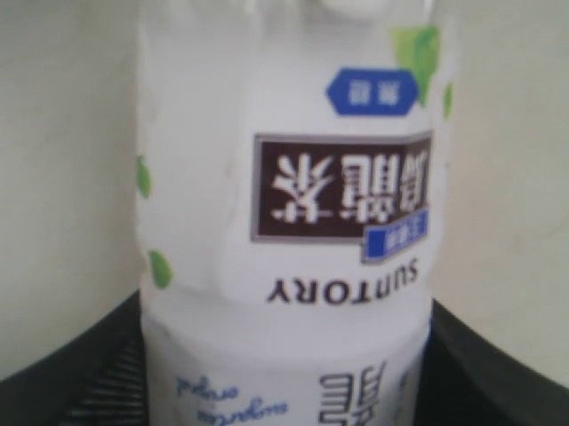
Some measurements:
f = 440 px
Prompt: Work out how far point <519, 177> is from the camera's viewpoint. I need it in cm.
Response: 12.8 centimetres from the camera.

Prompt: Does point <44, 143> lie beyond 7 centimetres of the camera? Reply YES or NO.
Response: YES

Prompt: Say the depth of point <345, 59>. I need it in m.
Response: It's 0.060 metres away.

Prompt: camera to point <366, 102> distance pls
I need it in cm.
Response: Point <366, 102> sits about 6.2 centimetres away.

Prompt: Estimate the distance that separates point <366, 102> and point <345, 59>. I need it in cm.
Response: My estimate is 0.7 centimetres.

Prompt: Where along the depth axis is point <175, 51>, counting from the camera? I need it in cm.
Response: 6.5 centimetres from the camera.

